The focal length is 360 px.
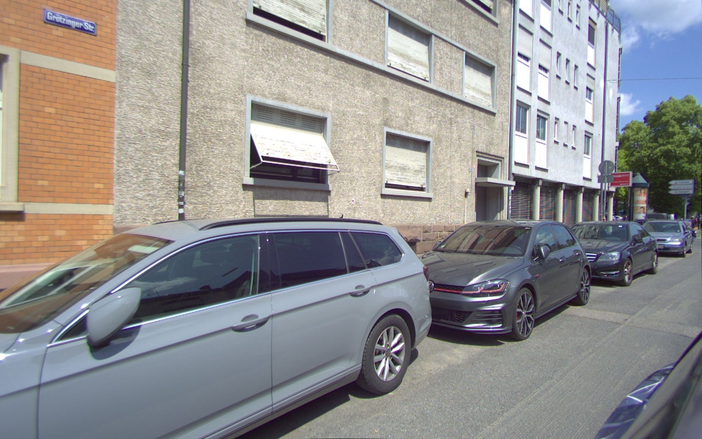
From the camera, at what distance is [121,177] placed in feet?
18.5

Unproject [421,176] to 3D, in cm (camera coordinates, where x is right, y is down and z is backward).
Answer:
(214, -106, -1030)

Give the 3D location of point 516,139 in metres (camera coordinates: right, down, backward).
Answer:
(6.34, -2.73, -13.52)

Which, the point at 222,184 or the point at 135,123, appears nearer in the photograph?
the point at 135,123

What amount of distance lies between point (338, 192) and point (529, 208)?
34.9 ft

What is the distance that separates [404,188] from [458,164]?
2700 millimetres

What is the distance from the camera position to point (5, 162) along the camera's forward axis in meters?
4.81

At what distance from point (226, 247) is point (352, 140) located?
21.6ft

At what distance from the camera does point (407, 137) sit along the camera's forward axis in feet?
32.7

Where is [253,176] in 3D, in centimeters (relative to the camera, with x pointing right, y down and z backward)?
(-176, -71, -692)

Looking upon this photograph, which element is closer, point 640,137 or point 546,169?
point 546,169

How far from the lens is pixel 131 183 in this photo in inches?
225

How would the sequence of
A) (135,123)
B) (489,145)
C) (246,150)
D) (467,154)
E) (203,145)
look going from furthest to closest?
(489,145)
(467,154)
(246,150)
(203,145)
(135,123)

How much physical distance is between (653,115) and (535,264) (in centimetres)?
5278

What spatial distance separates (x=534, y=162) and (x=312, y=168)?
1033 cm

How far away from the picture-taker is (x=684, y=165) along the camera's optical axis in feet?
124

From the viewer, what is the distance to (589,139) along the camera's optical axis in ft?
60.7

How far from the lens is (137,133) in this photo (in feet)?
18.9

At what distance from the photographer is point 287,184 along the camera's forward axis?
7395 mm

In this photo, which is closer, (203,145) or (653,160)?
(203,145)

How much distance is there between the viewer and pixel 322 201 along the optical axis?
8.04 m

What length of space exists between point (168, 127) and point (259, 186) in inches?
73.3

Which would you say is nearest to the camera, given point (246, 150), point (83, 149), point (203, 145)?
point (83, 149)
